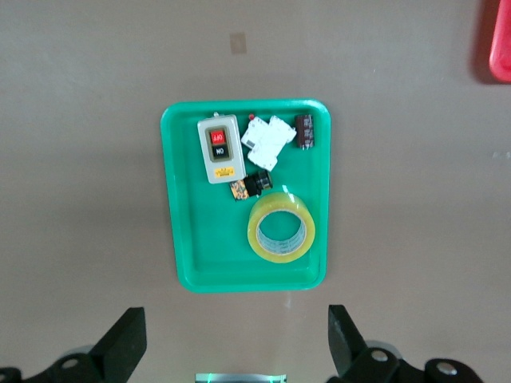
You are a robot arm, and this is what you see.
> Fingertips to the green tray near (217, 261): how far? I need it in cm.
41.8
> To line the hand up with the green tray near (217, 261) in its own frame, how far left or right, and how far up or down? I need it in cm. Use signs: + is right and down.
-6.5, +9.6
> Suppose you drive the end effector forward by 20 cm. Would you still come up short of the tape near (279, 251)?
Yes.
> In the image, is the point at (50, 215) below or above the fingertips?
Above.
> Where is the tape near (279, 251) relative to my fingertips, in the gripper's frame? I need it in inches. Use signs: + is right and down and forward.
+1.8, +2.6, +14.0
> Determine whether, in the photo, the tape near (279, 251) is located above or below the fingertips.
Above.
